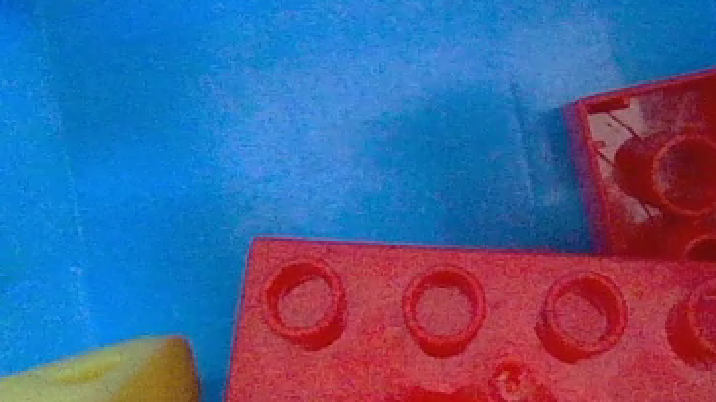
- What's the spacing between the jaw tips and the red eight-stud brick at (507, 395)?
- Approximately 0.8 cm
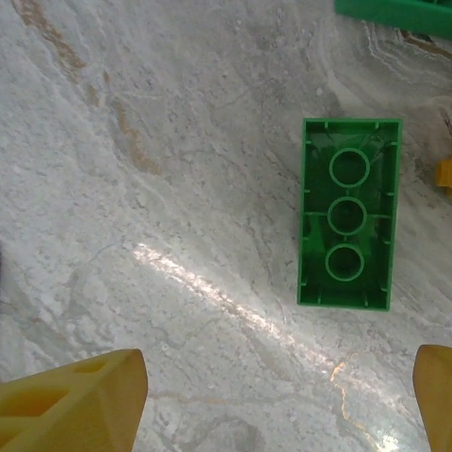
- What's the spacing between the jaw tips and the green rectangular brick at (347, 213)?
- Approximately 5.8 cm
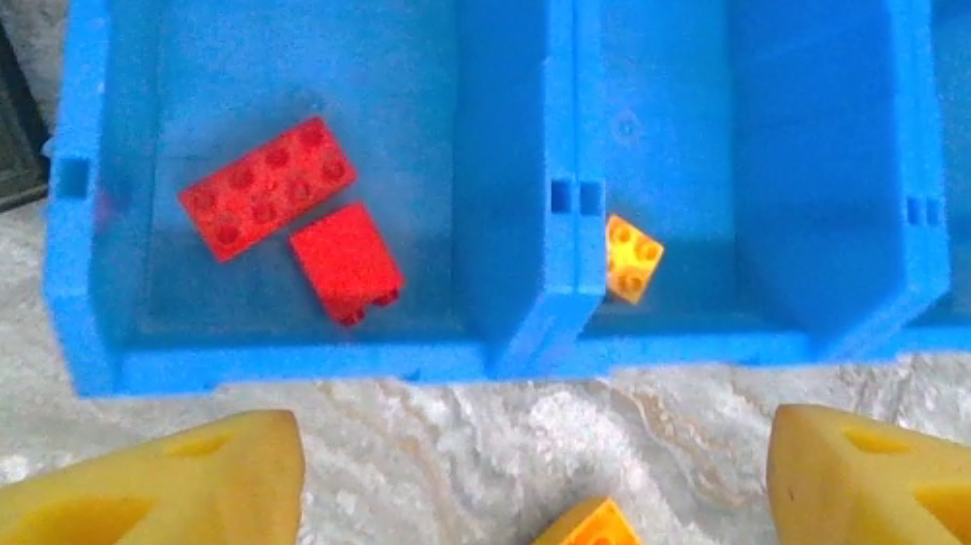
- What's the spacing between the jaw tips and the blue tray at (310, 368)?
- Approximately 19.7 cm
